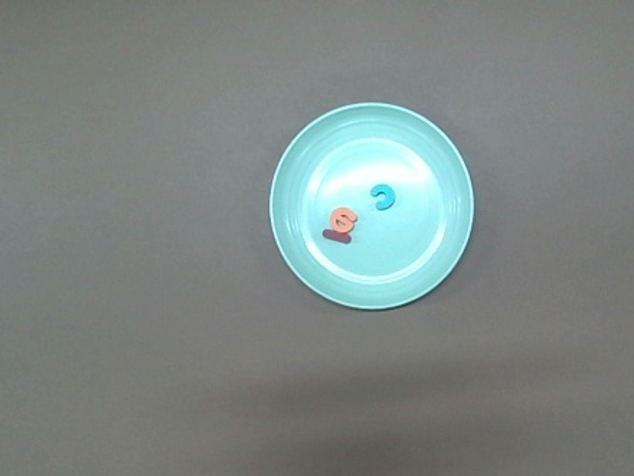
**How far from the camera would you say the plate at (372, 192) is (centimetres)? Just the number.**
55.7

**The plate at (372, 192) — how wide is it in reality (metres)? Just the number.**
0.199

